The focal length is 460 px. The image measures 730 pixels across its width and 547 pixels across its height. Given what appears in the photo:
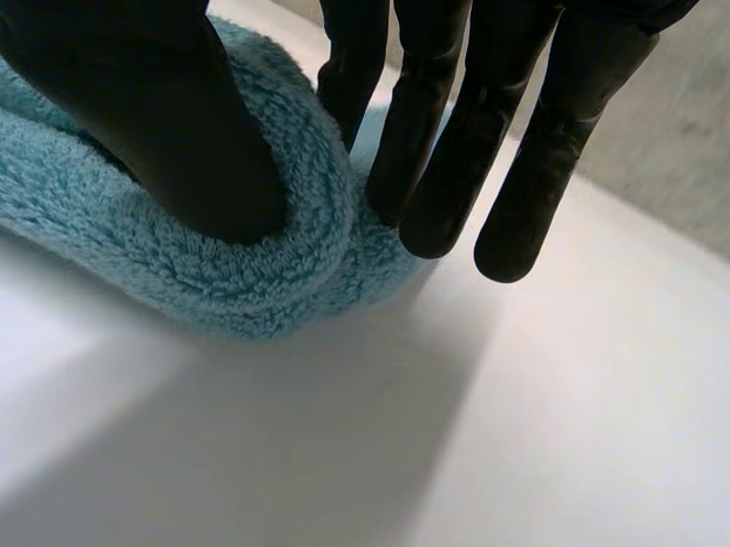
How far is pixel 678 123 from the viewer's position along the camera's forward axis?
21.18 inches

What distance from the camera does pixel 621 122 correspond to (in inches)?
22.12

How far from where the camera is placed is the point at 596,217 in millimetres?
516

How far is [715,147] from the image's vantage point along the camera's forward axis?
531 millimetres

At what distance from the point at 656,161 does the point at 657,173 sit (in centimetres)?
1.5

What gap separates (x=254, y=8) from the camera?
64.1 centimetres

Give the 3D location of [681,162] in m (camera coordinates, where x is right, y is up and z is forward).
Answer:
(0.379, 0.133, 0.550)

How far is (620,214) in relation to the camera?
54.8cm

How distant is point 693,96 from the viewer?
1.716 feet

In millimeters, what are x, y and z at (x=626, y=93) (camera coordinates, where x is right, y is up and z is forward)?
(313, 216, 548)

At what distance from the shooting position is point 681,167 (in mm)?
552

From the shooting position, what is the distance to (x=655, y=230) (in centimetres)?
55.0

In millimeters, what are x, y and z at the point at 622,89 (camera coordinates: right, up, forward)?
(309, 220, 549)
